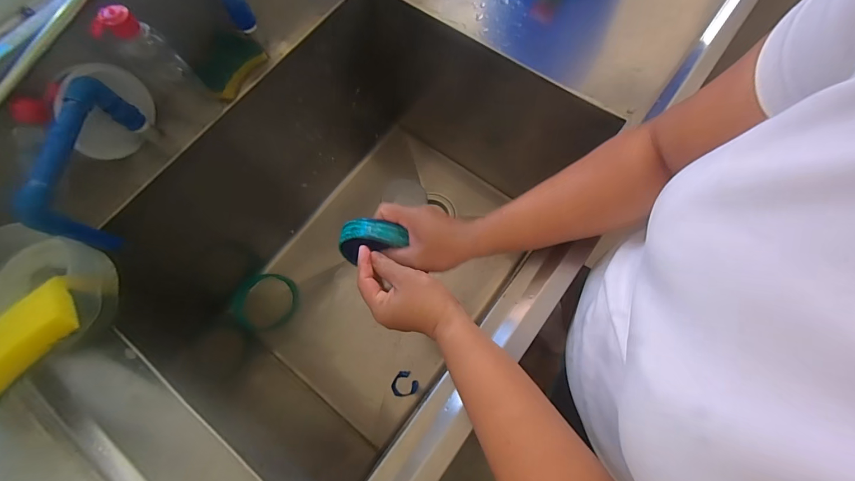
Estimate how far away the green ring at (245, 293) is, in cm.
83.4
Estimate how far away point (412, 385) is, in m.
0.750
